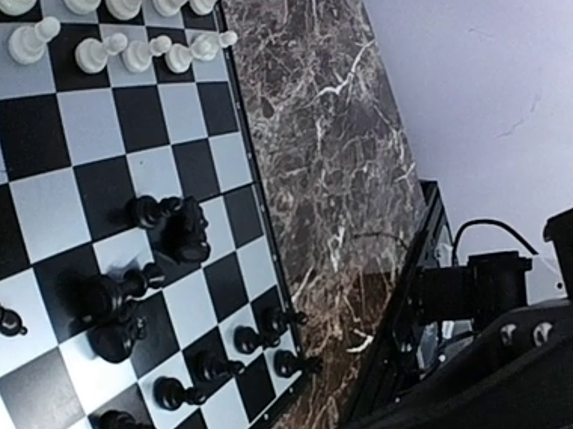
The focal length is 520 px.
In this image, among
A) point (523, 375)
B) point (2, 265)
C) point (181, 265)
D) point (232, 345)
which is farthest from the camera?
point (232, 345)

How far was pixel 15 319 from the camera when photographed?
0.531 ft

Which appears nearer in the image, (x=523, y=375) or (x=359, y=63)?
(x=523, y=375)

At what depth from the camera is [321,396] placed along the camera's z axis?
1.250 ft

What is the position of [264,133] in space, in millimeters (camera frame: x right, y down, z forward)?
(-15, -57, 360)

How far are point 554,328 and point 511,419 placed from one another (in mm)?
21

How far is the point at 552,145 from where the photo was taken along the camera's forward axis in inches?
24.66

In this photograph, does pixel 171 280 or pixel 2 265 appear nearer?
pixel 2 265

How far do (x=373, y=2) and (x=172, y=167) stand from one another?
0.490 meters

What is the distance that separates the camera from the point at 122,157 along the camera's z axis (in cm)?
22.6

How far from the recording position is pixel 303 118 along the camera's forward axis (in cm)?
41.5

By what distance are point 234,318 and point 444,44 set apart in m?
0.504

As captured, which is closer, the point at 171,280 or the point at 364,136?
the point at 171,280

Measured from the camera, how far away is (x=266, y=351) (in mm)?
300

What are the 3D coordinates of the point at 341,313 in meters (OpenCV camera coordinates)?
(0.046, 0.083, 0.427)

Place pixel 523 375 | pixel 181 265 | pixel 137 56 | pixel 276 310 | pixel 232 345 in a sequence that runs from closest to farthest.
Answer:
pixel 523 375 → pixel 137 56 → pixel 181 265 → pixel 232 345 → pixel 276 310

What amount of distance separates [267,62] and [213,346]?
0.710ft

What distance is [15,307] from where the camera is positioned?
0.170 m

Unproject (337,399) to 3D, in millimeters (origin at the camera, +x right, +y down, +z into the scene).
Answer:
(40, 150, 400)

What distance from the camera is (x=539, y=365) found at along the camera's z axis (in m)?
0.087

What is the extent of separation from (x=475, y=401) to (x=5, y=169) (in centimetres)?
17.2

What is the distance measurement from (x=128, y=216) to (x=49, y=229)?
0.044 m

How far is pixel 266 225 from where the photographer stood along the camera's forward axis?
32.1 cm
